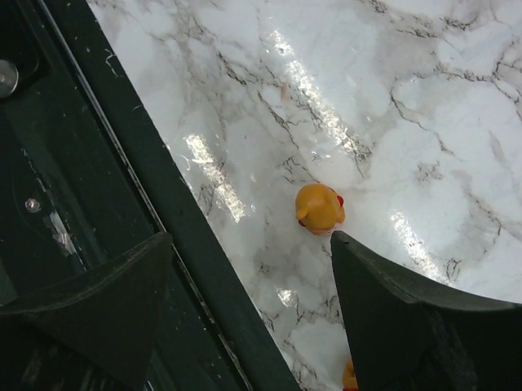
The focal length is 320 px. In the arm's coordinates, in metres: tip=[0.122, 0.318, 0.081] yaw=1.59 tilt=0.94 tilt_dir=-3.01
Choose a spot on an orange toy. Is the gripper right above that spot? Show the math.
Orange toy: at (320, 211)
Spot straight below the gripper: (270, 231)
Gap right in the picture ≈ 0.032 m
Gap up in the picture ≈ 0.012 m
Picture right, in the arm's axes = (cos(yaw), sin(yaw)) = (cos(1.59), sin(1.59)) = (-0.019, 1.000)
Picture up, in the arm's axes = (-sin(yaw), cos(yaw)) = (-1.000, -0.019)
Move = gap right × picture right + gap up × picture up = 0.032 × (-0.019, 1.000) + 0.012 × (-1.000, -0.019) = (-0.013, 0.032) m
Goal = tip + move = (0.122, 0.318) + (-0.013, 0.032) = (0.109, 0.350) m
Distance to move = √((-0.013)² + 0.032²) = 0.035 m
Lined up (within 0.02 m)? 0.035 ≥ 0.02, so no
